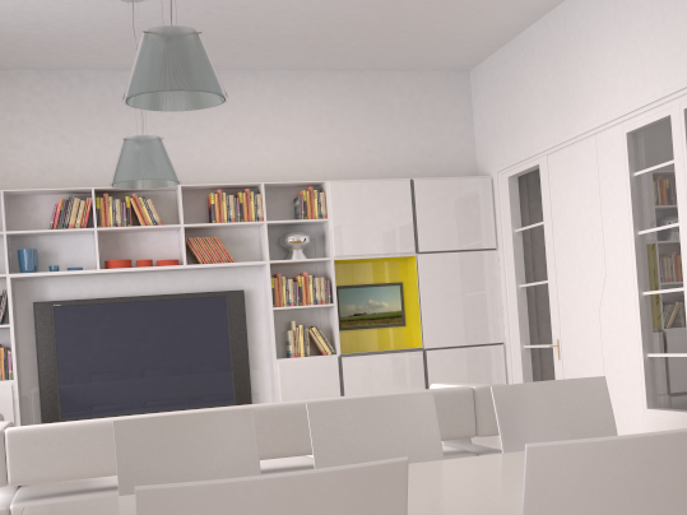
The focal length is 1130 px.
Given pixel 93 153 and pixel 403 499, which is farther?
pixel 93 153

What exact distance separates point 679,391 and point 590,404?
296 centimetres

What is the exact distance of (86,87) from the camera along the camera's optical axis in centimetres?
962

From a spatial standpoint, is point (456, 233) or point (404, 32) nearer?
point (404, 32)

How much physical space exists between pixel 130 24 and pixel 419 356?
139 inches

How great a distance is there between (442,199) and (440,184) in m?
0.13

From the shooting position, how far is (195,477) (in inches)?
153

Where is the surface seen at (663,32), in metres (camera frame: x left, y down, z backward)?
(-1.97, -1.39, -6.90)

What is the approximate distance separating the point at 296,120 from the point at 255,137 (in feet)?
1.27

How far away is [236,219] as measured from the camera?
9447mm

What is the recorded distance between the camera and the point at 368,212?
9646mm

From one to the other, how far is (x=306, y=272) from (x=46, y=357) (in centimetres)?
218

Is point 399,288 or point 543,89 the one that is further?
point 399,288

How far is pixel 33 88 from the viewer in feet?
31.3

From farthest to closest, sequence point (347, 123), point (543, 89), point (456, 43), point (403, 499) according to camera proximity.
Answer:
point (347, 123), point (456, 43), point (543, 89), point (403, 499)

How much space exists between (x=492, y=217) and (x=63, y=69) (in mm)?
3772

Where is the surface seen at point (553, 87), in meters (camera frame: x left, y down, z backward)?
(-1.60, -1.29, -8.55)

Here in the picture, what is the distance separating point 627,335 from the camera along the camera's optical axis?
24.7ft

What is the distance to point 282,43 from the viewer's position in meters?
9.12

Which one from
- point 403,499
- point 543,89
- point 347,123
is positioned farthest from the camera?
point 347,123

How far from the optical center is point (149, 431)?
392 cm

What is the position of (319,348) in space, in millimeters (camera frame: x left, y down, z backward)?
(202, 774, -9615)

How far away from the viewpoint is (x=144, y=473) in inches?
152
